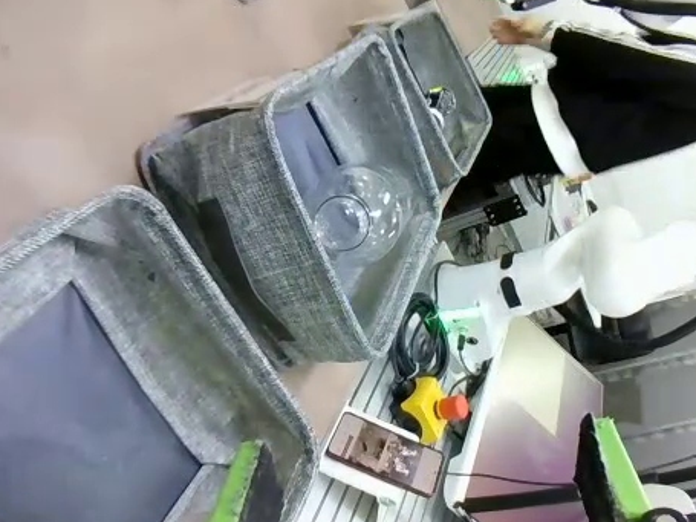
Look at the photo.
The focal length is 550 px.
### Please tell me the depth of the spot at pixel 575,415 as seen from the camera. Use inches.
44.7 inches

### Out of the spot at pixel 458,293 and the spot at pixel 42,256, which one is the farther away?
The spot at pixel 458,293

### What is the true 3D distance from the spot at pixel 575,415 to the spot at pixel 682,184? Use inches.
90.7 inches

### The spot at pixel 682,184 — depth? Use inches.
109.0 inches

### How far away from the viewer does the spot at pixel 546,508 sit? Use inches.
35.1 inches

